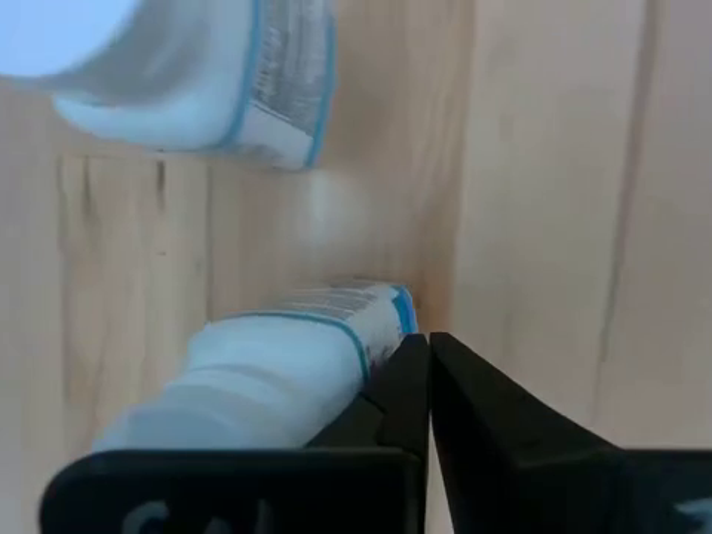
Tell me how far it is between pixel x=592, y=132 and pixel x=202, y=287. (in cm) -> 11.8 cm
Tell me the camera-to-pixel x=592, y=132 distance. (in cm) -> 11.9 cm
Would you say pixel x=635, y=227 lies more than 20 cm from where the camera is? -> No
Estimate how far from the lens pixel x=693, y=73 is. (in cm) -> 11.3 cm
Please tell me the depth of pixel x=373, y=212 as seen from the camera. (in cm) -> 13.4 cm
